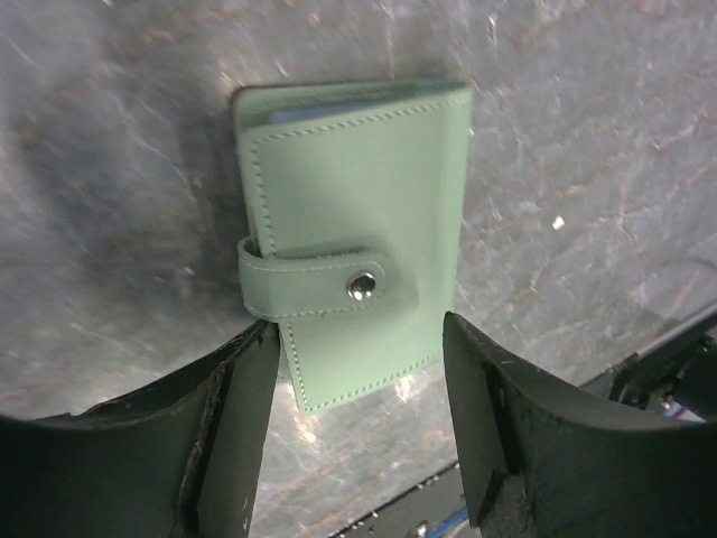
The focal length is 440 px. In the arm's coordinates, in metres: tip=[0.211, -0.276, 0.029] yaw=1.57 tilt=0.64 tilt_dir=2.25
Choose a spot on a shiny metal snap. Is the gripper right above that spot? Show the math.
Shiny metal snap: at (360, 286)
Going straight down, the gripper lands at: (355, 324)
Gap right in the image ≈ 0.001 m
Gap up in the image ≈ 0.017 m
Image right, in the arm's axes = (cos(yaw), sin(yaw)) = (cos(1.57), sin(1.57)) = (0.001, 1.000)
Image up, in the arm's axes = (-sin(yaw), cos(yaw)) = (-1.000, 0.001)
Move = gap right × image right + gap up × image up = 0.001 × (0.001, 1.000) + 0.017 × (-1.000, 0.001) = (-0.017, 0.001) m
Goal = tip + move = (0.211, -0.276) + (-0.017, 0.001) = (0.194, -0.275) m
Length of the move = √((-0.017)² + 0.001²) = 0.017 m
Lined up (within 0.02 m)? 0.017 < 0.02, so yes
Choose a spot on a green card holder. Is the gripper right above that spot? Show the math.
Green card holder: at (354, 167)
Going straight down, the gripper lands at: (355, 324)
Gap right in the image ≈ 0.001 m
Gap up in the image ≈ 0.055 m
Image right, in the arm's axes = (cos(yaw), sin(yaw)) = (cos(1.57), sin(1.57)) = (0.001, 1.000)
Image up, in the arm's axes = (-sin(yaw), cos(yaw)) = (-1.000, 0.001)
Move = gap right × image right + gap up × image up = 0.001 × (0.001, 1.000) + 0.055 × (-1.000, 0.001) = (-0.055, 0.001) m
Goal = tip + move = (0.211, -0.276) + (-0.055, 0.001) = (0.156, -0.275) m
Length of the move = √((-0.055)² + 0.001²) = 0.055 m
Lined up (within 0.02 m)? 0.055 ≥ 0.02, so no
